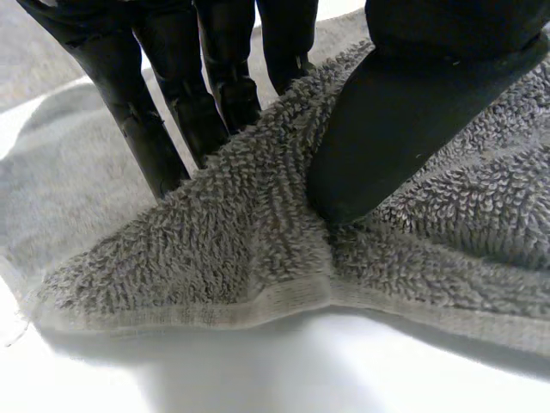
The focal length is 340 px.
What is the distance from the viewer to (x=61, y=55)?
59.3 centimetres

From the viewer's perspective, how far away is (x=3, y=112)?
22.03 inches

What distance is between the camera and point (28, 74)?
1.860ft

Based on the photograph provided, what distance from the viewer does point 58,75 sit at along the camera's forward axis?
1.952 ft
